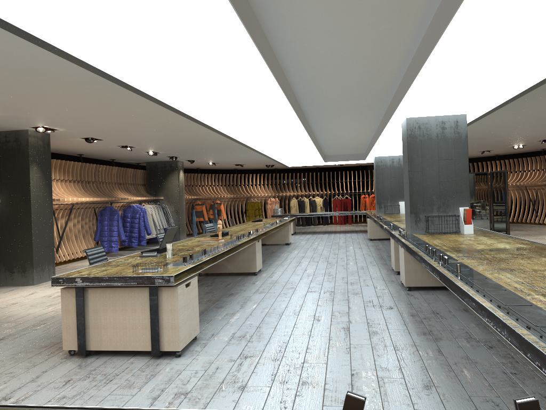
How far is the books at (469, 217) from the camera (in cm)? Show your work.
Edge pixels: (468, 208), (468, 224)
Actual size ~ 24.0 cm
Size in the image = 224 - 208 = 16 px
Focal length ~ 470 px
Distance = focal length * actual size / size in the image = 470 * 24.0 / 16 = 705.0 cm
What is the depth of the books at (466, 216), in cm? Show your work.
Edge pixels: (466, 208), (466, 224)
Actual size ~ 24.2 cm
Size in the image = 224 - 208 = 16 px
Distance = focal length * actual size / size in the image = 470 * 24.2 / 16 = 710.9 cm
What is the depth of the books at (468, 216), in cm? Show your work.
Edge pixels: (468, 208), (468, 225)
Actual size ~ 24.5 cm
Size in the image = 225 - 208 = 17 px
Distance = focal length * actual size / size in the image = 470 * 24.5 / 17 = 677.4 cm
